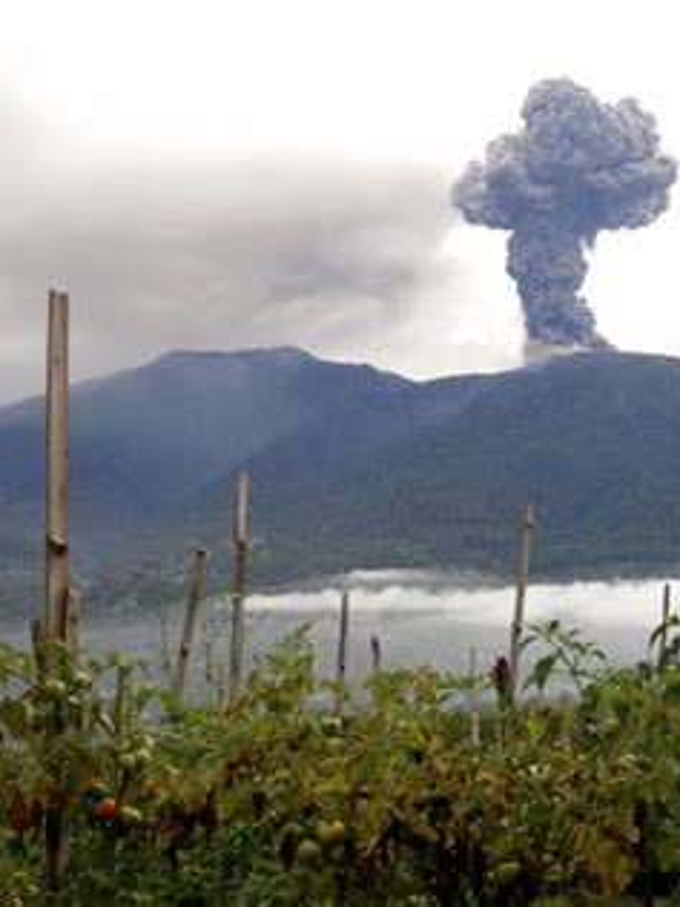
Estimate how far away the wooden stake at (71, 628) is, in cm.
292.5
